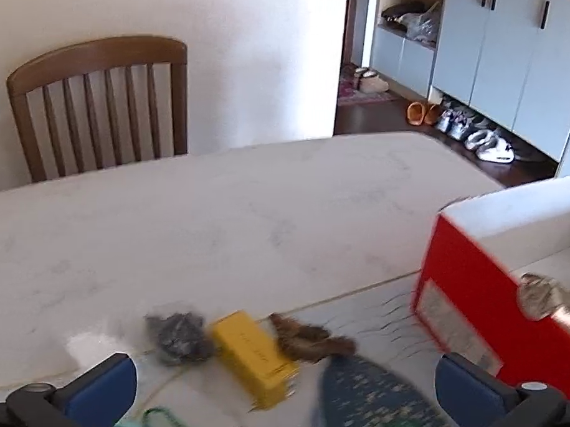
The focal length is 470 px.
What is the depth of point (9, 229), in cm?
46.0
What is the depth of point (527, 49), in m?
1.897
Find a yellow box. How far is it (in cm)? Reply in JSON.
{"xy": [248, 349], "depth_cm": 32.7}
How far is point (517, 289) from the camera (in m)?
0.283
